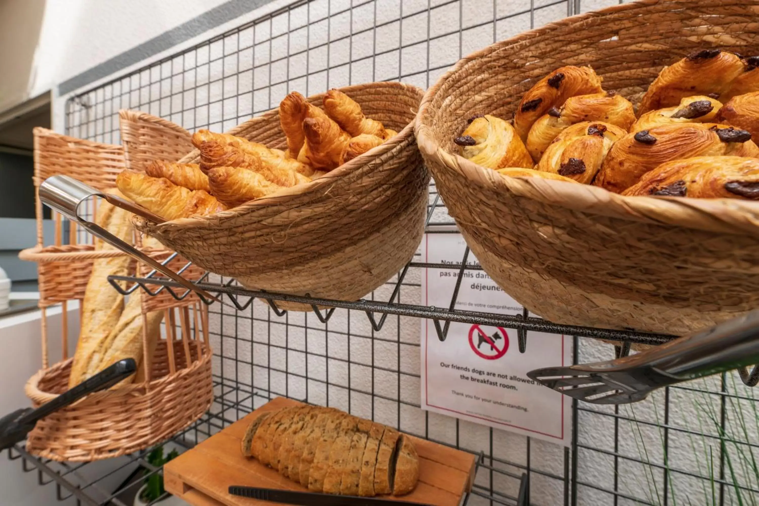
Question: What distance is the metal serving tongs at column 79, row 193 from the camera at in inches?
Answer: About 14.6 inches from the camera.

Question: From where this photo was taken, how far away is the spot at column 252, row 217 in inches?
Answer: That's 13.7 inches.

Question: Compare the depth of the spot at column 288, row 213 and the spot at column 666, row 10; which is closer to the camera?
Answer: The spot at column 288, row 213, it seems.

